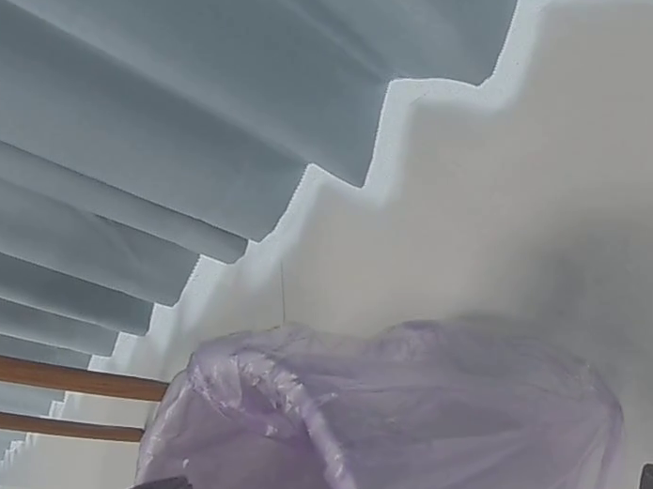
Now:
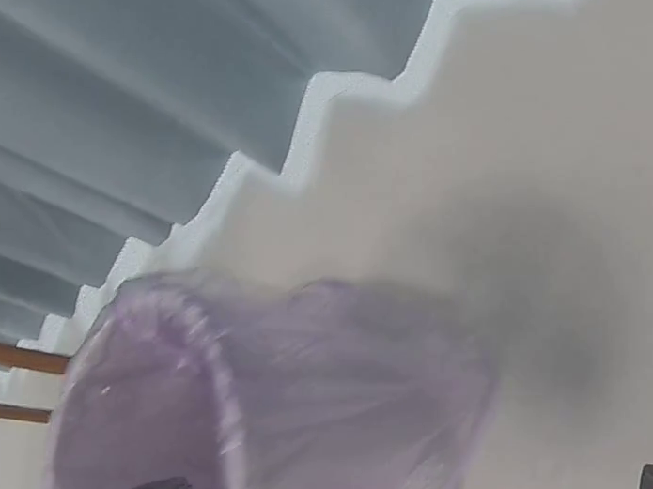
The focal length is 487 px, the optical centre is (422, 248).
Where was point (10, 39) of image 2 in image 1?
[72, 55]
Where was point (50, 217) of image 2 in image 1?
[119, 236]
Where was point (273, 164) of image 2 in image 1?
[354, 177]
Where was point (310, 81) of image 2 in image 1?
[388, 86]
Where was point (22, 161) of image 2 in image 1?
[89, 182]
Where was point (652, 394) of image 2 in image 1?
out of view
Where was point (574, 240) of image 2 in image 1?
out of view
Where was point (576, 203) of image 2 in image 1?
out of view
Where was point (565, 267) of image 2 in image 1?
out of view
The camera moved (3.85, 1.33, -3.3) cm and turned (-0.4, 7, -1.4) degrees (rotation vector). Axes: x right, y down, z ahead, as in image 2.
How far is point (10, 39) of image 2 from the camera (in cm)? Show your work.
Match in image 1: (72, 55)
Lens distortion: too large to triangulate
Estimated depth ≈ 40.7 cm
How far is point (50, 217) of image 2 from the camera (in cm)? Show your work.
Match in image 1: (119, 236)
Lens distortion: too large to triangulate
Estimated depth ≈ 63.6 cm
